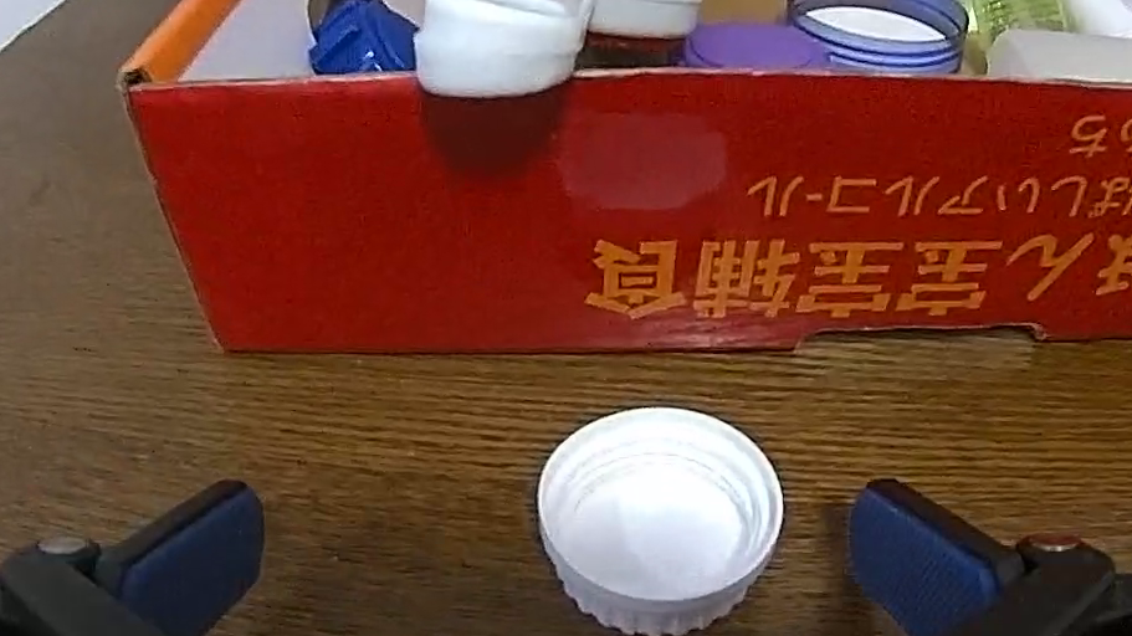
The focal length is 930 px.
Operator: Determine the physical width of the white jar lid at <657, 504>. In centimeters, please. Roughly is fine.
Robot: ~4 centimeters
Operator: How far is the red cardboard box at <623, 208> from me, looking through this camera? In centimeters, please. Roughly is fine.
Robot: ~17 centimeters
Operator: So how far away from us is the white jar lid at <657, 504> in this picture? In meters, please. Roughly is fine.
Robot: ~0.15 meters
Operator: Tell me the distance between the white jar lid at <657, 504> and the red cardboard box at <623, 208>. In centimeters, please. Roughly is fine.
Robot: ~6 centimeters
